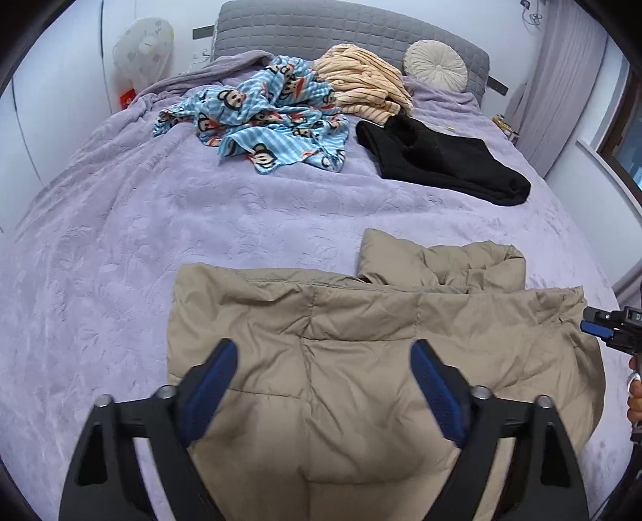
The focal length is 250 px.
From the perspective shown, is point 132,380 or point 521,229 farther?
point 521,229

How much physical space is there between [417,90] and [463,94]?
1.355 feet

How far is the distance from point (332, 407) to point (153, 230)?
1.069 ft

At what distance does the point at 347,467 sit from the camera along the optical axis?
0.148 metres

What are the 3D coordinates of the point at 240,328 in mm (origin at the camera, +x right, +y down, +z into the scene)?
(-67, 45, 191)

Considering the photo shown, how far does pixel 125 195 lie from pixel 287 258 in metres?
0.340

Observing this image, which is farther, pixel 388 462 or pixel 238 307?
pixel 238 307

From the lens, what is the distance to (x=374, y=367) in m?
0.185

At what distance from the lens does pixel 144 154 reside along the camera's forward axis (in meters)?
0.384

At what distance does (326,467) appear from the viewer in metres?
0.148

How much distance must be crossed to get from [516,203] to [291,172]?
0.576 m

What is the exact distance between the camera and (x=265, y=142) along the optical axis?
0.392 meters

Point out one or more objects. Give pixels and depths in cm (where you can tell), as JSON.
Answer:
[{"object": "beige padded jacket", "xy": [361, 353], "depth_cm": 19.3}, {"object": "round cushion", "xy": [435, 66]}, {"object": "grey headboard", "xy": [321, 24]}, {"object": "blue monkey-print garment", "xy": [264, 120], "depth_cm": 44.5}, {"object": "striped peach garment", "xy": [361, 80], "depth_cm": 60.2}, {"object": "black garment", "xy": [437, 160], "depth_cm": 44.0}]

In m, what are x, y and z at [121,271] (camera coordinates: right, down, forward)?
(-0.267, -0.002, 0.248)

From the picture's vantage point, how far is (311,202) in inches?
13.71

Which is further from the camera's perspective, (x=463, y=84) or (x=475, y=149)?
(x=463, y=84)

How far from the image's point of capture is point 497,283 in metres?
0.249

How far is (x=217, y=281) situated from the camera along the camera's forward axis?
0.645 feet
